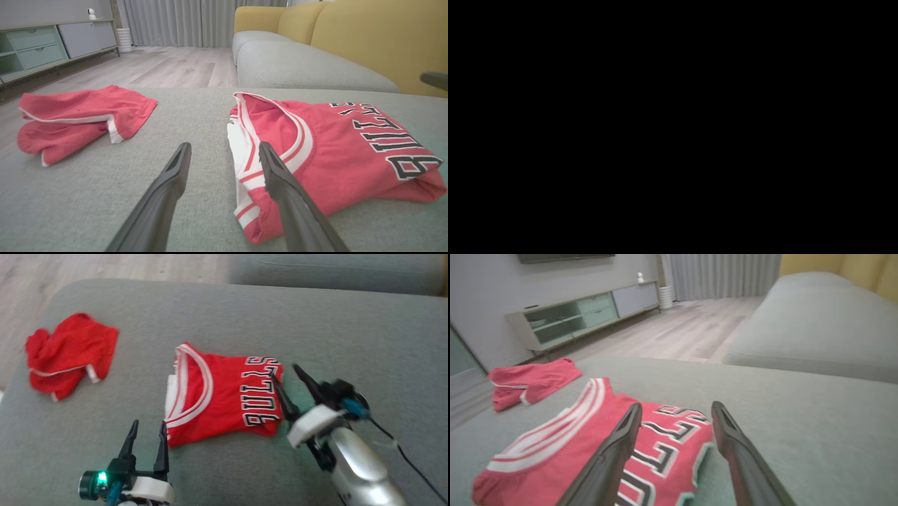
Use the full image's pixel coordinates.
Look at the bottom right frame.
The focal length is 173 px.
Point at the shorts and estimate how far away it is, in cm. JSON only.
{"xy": [527, 382], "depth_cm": 34.8}
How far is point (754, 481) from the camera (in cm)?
5.9
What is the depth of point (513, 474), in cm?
17.0
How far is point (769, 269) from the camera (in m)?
2.706
